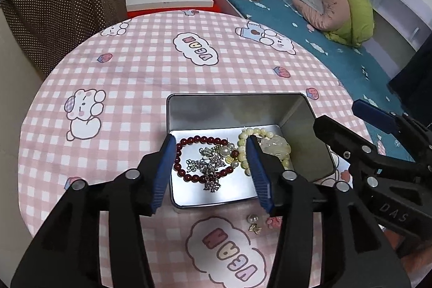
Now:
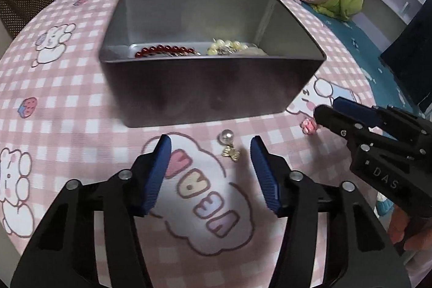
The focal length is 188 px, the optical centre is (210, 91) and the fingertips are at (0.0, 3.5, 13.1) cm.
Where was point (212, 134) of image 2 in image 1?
[242, 216]
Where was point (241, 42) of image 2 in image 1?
[267, 128]
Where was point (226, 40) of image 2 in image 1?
[255, 127]
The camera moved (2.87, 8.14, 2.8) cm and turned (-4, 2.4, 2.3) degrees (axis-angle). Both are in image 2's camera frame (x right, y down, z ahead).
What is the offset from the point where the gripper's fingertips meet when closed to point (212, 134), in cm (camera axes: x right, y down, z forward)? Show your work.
Match in image 1: (242, 216)
Lens distortion: too large to triangulate
Depth by eye ≈ 14.0 cm
Right of the camera = (x - centre x) * depth / focal length = (212 - 210) * 14.0 / 188 = 0.1 cm
Down from the camera = (y - centre y) * depth / focal length = (134 - 91) * 14.0 / 188 = 3.2 cm
Offset = (right, down, depth) - fingertips = (0.1, 3.2, 14.0) - (0.0, 3.5, 13.1) = (0.1, -0.3, 0.9) cm
Would closing now pinch that exact spot? maybe
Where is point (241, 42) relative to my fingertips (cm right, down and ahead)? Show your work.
Match in image 1: (267, 128)
Lens distortion: small
With the camera's turn undone = (267, 128) rotated by (4, -2.4, -2.3) degrees = (259, 112)
Parallax in y = 112 - 42 = 70 px
Pixels from centre = 112 - 91 = 21 px
Depth = (focal length * move down - pixels from centre * move ahead) / parallax = (188 * 8.14 - 21 * 2.8) / 70 = (1530.32 - 58.8) / 70 = 1471.52 / 70 = 21.0 cm
Right of the camera = (x - centre x) * depth / focal length = (241 - 210) * 21.0 / 188 = 3.5 cm
Down from the camera = (y - centre y) * depth / focal length = (42 - 91) * 21.0 / 188 = -5.5 cm
Offset = (right, down, depth) - fingertips = (3.5, -5.5, 21.0) - (0.0, 3.5, 13.1) = (3.5, -9.0, 7.9) cm
Would closing now pinch that exact spot? no
